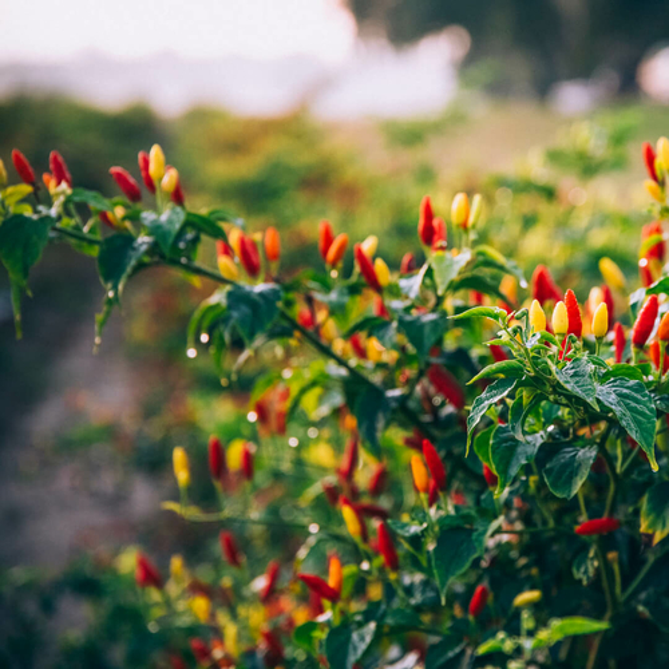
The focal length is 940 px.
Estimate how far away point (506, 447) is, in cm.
51.4
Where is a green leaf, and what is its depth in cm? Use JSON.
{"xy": [632, 411], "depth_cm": 46.1}
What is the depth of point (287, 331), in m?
0.663
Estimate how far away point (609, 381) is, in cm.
48.2
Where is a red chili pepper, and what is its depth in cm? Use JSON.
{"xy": [645, 323], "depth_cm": 53.3}
